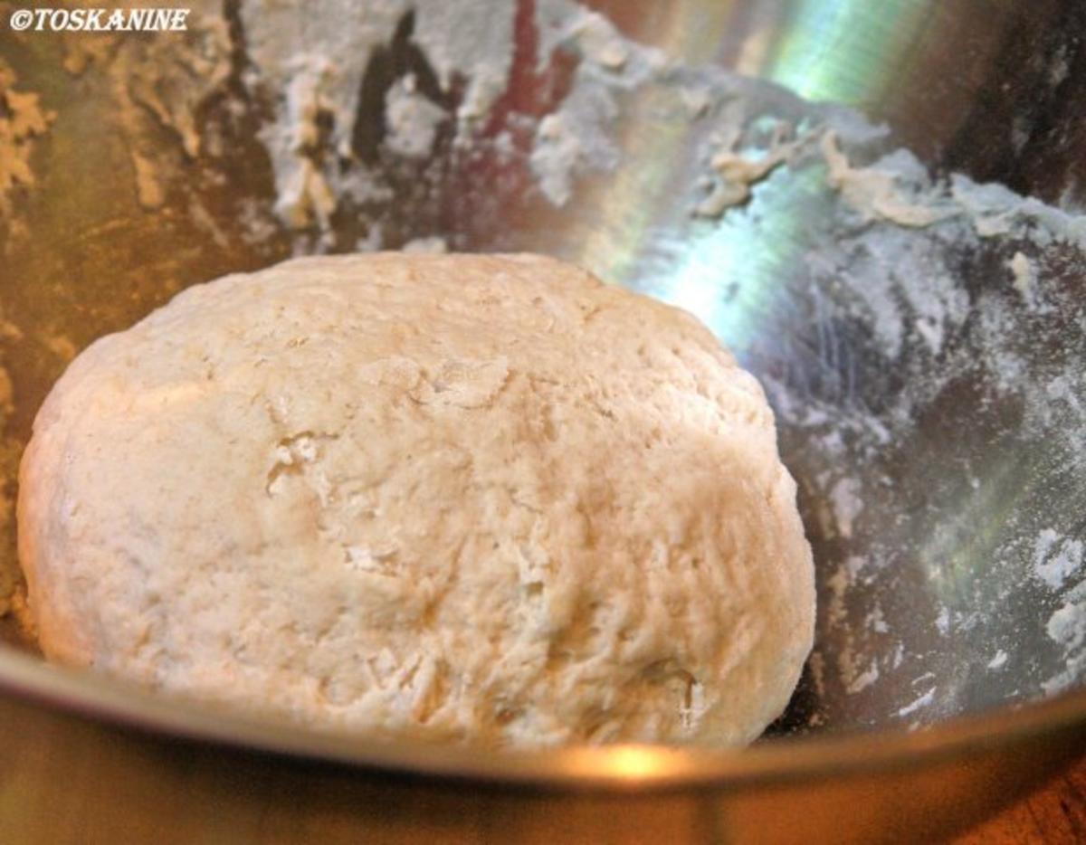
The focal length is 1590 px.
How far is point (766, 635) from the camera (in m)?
0.304
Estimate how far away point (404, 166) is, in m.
0.392
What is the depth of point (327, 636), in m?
0.279
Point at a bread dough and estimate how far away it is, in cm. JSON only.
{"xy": [425, 508], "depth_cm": 28.7}
